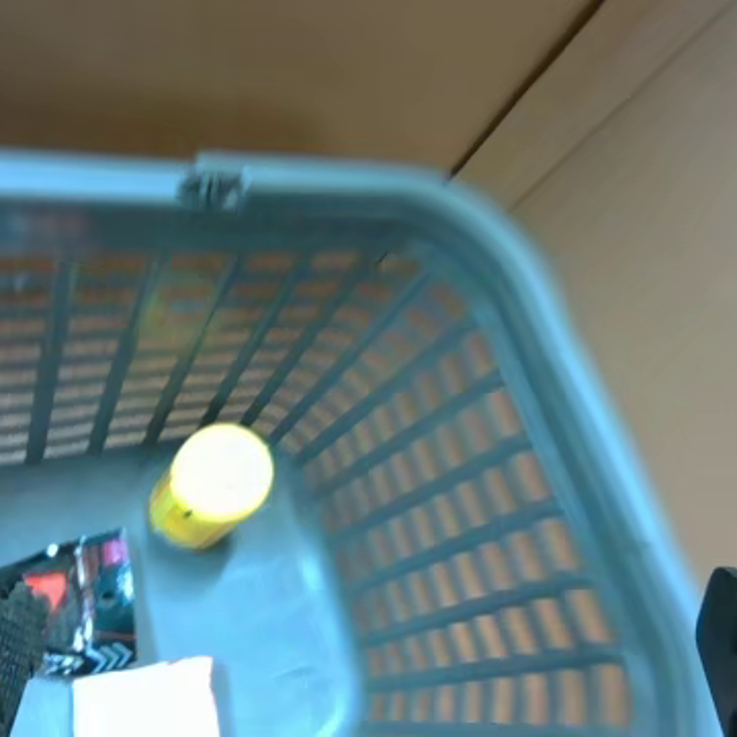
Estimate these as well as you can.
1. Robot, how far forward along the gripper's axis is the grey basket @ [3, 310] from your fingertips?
Roughly 189 millimetres.
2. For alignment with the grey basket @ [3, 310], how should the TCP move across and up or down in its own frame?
Left by 154 millimetres; down by 27 millimetres.
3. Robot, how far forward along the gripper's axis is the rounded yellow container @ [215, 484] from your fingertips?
Roughly 251 millimetres.
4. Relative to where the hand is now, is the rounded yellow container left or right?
Left.
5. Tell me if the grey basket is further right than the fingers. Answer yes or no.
No.
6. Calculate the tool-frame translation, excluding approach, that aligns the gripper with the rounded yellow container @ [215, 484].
Left by 91 millimetres; down by 161 millimetres.
